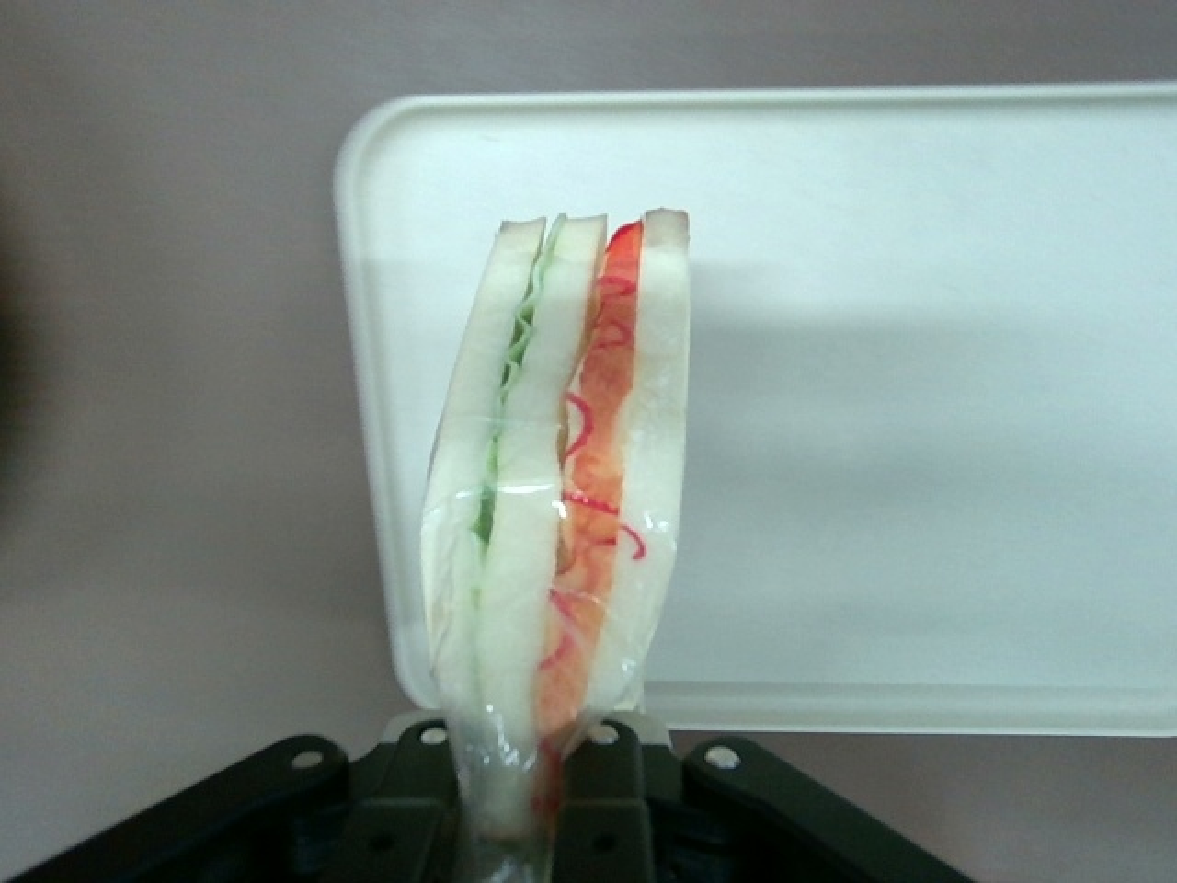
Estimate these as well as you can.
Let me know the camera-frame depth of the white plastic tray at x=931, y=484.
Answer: It's about 29.3 cm away.
